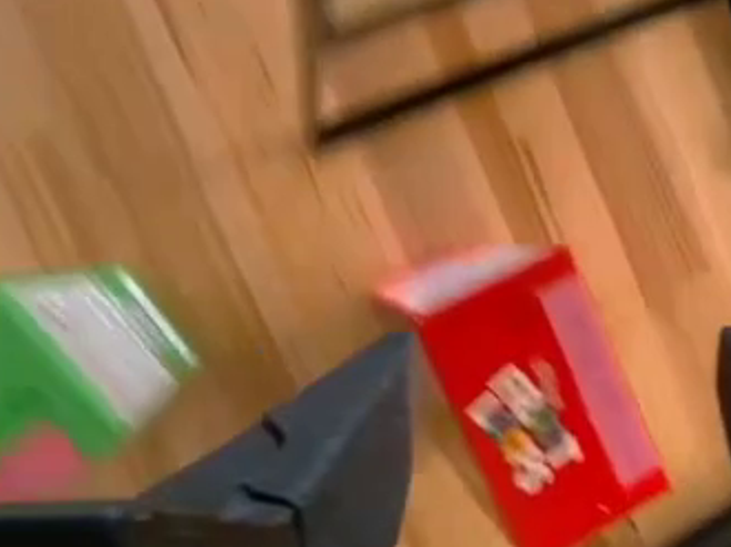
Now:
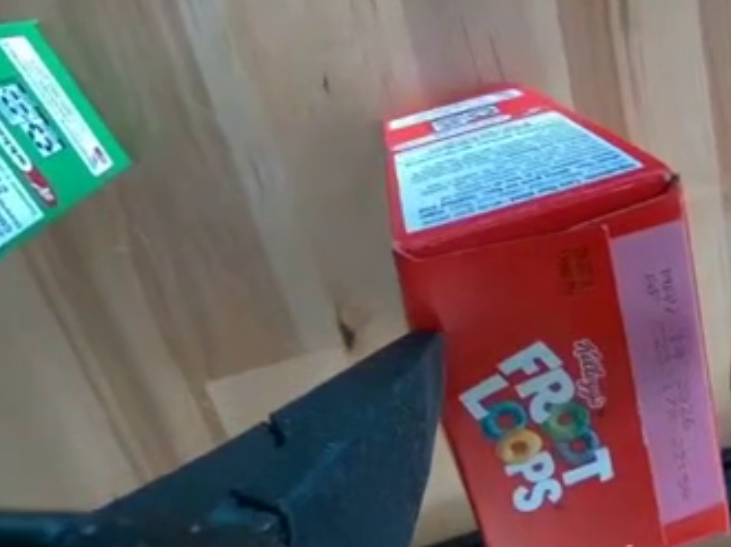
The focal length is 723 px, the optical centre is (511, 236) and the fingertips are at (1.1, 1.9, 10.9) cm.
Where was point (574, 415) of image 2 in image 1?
[546, 415]
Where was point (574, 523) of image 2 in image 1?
[562, 494]
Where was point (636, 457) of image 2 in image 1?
[593, 438]
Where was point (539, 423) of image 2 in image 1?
[525, 424]
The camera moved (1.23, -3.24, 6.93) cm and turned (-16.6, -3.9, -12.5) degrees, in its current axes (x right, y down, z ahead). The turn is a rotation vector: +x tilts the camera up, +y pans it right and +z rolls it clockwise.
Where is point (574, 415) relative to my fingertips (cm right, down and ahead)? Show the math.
Same point in image 1: (546, 415)
Lens distortion: small
Corrected for the turn = (546, 415) rotated by (16.6, 3.9, 12.5) degrees = (578, 212)
Parallax in y = 212 - 415 = -203 px
Pixels from centre = 212 - 236 = -24 px
Depth = (focal length * move down - pixels from centre * move ahead) / parallax = (723 * (-3.24) - (-24) * 6.93) / (-203) = (-2342.52 - (-166.32)) / (-203) = -2176.2 / (-203) = 10.7 cm
Right of the camera = (x - centre x) * depth / focal length = (574 - 511) * 10.7 / 723 = 0.9 cm
Down from the camera = (y - centre y) * depth / focal length = (415 - 236) * 10.7 / 723 = 2.6 cm
Offset = (right, down, depth) - fingertips = (0.9, 2.6, 10.7) - (1.1, 1.9, 10.9) = (-0.2, 0.7, -0.2) cm
Between the fingers? yes
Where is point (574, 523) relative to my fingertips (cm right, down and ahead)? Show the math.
Same point in image 1: (562, 494)
Lens distortion: small
Corrected for the turn = (562, 494) rotated by (16.6, 3.9, 12.5) degrees = (575, 286)
Parallax in y = 286 - 523 = -237 px
Pixels from centre = 286 - 236 = 50 px
Depth = (focal length * move down - pixels from centre * move ahead) / parallax = (723 * (-3.24) - 50 * 6.93) / (-237) = (-2342.52 - 346.5) / (-237) = -2689.02 / (-237) = 11.3 cm
Right of the camera = (x - centre x) * depth / focal length = (574 - 511) * 11.3 / 723 = 1.0 cm
Down from the camera = (y - centre y) * depth / focal length = (523 - 236) * 11.3 / 723 = 4.5 cm
Offset = (right, down, depth) - fingertips = (1.0, 4.5, 11.3) - (1.1, 1.9, 10.9) = (-0.1, 2.6, 0.4) cm
Between the fingers? no
